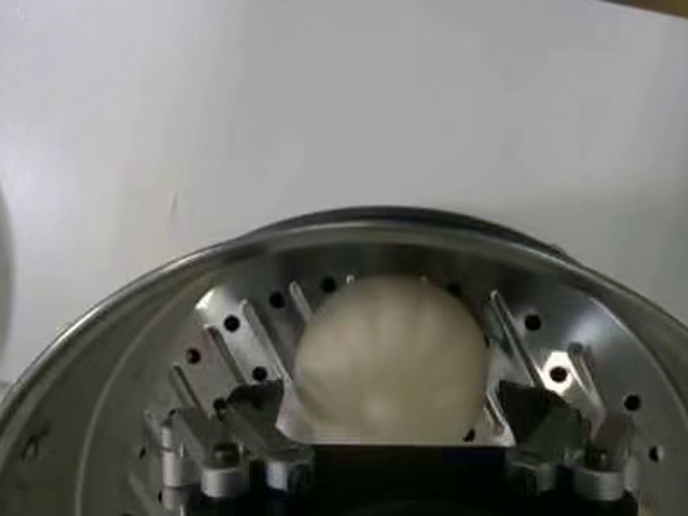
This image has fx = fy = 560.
What depth would a depth sensor at the camera report for the spot at <165, 35>?
[a] 154 centimetres
[b] 38 centimetres
[c] 312 centimetres
[d] 76 centimetres
-> [b] 38 centimetres
quick check: the spot at <444, 258> or the spot at <520, 16> closer to cam?
[a] the spot at <520, 16>
[b] the spot at <444, 258>
-> [b] the spot at <444, 258>
Of the two, the spot at <504, 353> and the spot at <559, 136>, which one is farther back?
[a] the spot at <559, 136>
[b] the spot at <504, 353>
-> [a] the spot at <559, 136>
What's the distance between the spot at <286, 484> and the spot at <504, 353>?
[a] 9 centimetres
[b] 14 centimetres
-> [b] 14 centimetres
Given the spot at <286, 484> and the spot at <231, 324>, return the one closer to the camera.
[a] the spot at <286, 484>
[b] the spot at <231, 324>
-> [a] the spot at <286, 484>
Distance between the spot at <559, 136> and the spot at <444, 258> please
[a] 17 centimetres
[b] 8 centimetres
-> [a] 17 centimetres
Distance from the spot at <231, 324> to the spot at <520, 16>?
[a] 78 centimetres
[b] 54 centimetres
[c] 38 centimetres
[d] 26 centimetres
-> [d] 26 centimetres
